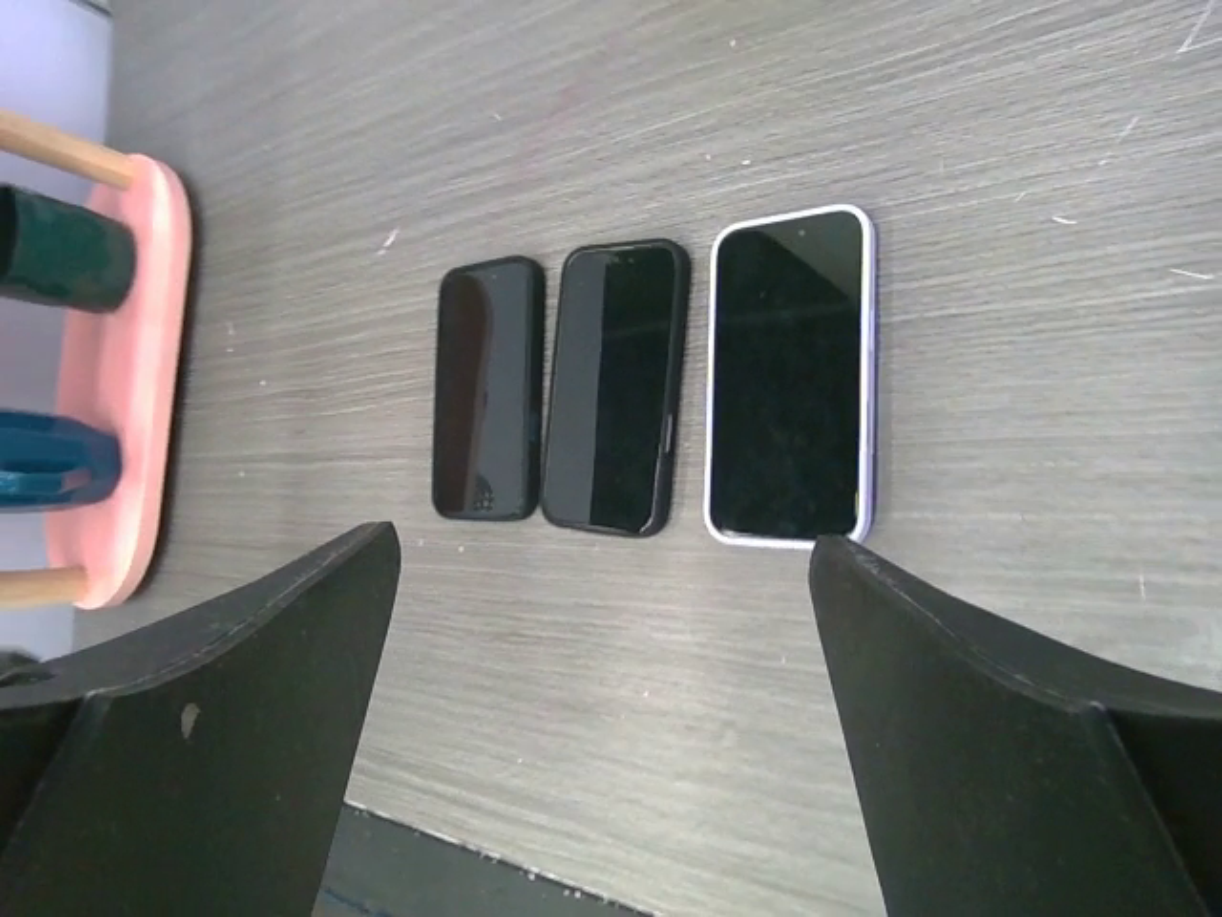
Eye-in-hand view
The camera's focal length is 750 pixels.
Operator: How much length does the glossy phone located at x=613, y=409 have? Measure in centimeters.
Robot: I'd guess 14.8 centimeters.
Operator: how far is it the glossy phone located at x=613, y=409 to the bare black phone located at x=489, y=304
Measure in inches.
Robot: It comes to 4.2 inches.
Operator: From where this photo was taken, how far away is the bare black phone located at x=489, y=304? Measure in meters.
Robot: The depth is 0.430 meters.
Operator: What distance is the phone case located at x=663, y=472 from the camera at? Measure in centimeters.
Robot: The depth is 36.4 centimeters.
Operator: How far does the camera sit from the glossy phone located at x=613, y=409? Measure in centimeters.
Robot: 38.1 centimeters from the camera.
